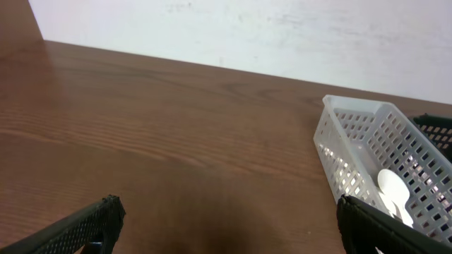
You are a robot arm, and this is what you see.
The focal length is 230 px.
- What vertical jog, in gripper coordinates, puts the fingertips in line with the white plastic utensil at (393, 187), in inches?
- The gripper's vertical error to the white plastic utensil at (393, 187), expressed in its own frame, is 6.1 inches down.
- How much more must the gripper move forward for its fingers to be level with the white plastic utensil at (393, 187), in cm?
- Around 19.2 centimeters forward.
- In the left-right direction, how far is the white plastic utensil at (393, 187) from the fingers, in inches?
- 9.6 inches right to line up with the white plastic utensil at (393, 187).
